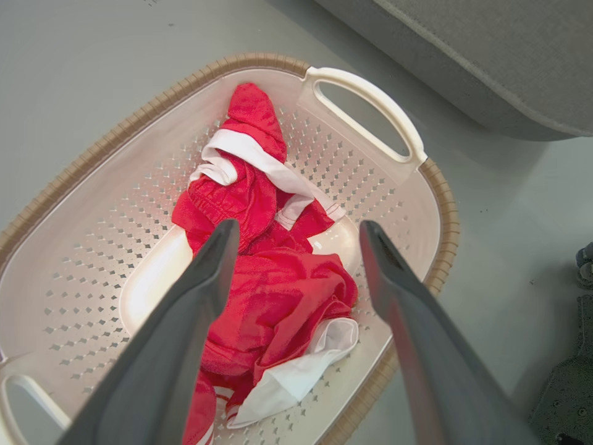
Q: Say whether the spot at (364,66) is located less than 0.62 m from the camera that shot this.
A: yes
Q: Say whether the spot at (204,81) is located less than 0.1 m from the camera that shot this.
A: no
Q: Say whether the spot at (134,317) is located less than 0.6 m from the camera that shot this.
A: yes
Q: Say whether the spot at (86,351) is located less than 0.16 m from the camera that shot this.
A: no
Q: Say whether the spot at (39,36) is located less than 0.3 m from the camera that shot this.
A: no
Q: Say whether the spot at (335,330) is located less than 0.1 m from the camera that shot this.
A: no
